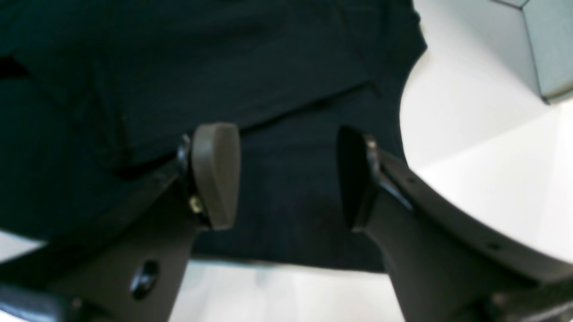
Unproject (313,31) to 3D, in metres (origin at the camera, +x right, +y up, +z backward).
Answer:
(0.022, 0.111, -0.209)

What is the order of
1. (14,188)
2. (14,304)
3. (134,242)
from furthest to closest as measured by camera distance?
1. (14,188)
2. (134,242)
3. (14,304)

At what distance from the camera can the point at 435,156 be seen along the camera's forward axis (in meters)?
0.194

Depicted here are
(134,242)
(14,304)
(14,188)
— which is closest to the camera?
(14,304)

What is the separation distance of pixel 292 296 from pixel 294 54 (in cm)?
18.3

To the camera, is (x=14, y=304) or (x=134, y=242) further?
(x=134, y=242)

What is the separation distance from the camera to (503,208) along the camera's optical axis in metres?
0.188

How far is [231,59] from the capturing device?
7.77 inches

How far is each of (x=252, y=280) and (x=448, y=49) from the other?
0.833ft

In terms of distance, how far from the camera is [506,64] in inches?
8.70

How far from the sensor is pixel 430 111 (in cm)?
20.4

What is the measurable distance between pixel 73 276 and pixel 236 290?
0.434ft

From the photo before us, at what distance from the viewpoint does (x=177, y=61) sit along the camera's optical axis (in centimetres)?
19.4

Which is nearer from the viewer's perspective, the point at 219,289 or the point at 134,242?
the point at 134,242

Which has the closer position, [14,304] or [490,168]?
[14,304]

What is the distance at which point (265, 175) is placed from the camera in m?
0.177

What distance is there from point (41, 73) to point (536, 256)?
0.924 ft

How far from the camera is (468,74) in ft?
0.707

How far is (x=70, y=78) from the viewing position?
182mm

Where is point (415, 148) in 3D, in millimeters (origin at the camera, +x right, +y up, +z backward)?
(102, 10, -195)

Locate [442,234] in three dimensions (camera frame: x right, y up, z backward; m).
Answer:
(0.037, -0.018, -0.059)

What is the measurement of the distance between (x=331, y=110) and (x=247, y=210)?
99mm

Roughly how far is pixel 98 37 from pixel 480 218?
0.329 m
